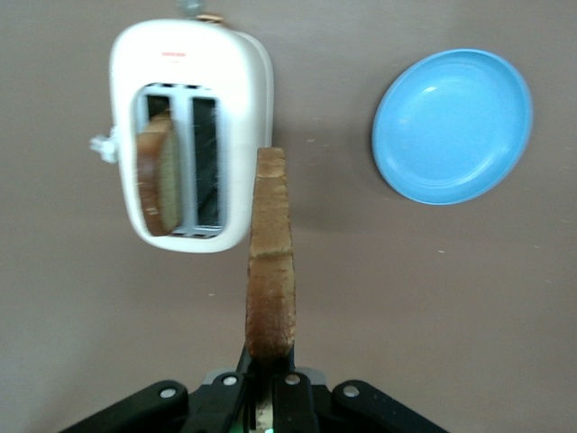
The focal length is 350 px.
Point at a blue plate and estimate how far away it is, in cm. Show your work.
Pixel: (452, 128)
Edge pixels: (373, 126), (530, 126)
Apparent span = 530 - 373 = 157 px
Actual span ≈ 20.0 cm
Depth = focal length * actual span / apparent span = 350 * 20.0 / 157 = 44.6 cm
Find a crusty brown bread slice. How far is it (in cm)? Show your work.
Pixel: (269, 327)
Edge pixels: (250, 255), (292, 255)
Apparent span = 292 - 250 = 42 px
Actual span ≈ 1.6 cm
Depth = focal length * actual span / apparent span = 350 * 1.6 / 42 = 13.3 cm
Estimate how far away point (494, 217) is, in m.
0.522
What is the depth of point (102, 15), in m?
0.424
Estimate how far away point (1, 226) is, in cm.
54.4
